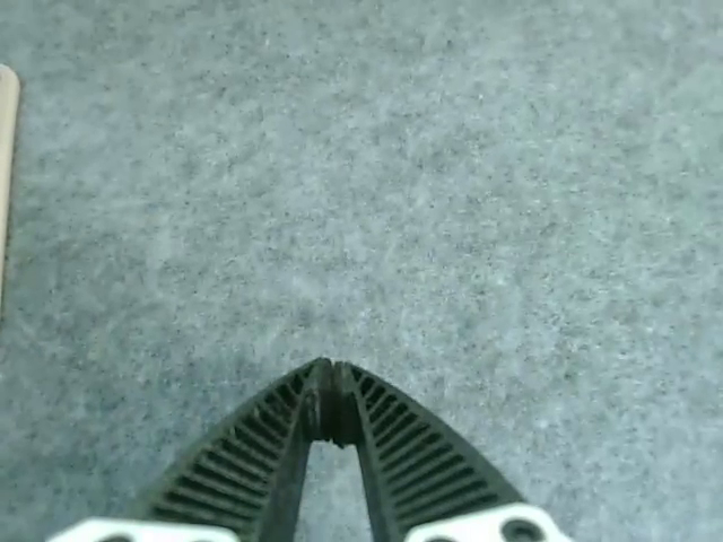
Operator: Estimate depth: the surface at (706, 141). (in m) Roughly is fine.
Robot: 0.20
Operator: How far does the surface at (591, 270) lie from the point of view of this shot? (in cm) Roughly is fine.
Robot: 18
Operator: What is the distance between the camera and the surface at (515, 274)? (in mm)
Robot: 184
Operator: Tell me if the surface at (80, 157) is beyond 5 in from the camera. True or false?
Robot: true
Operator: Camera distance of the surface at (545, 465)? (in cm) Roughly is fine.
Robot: 16
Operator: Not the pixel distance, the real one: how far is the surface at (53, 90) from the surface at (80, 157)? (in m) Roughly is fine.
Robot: 0.04
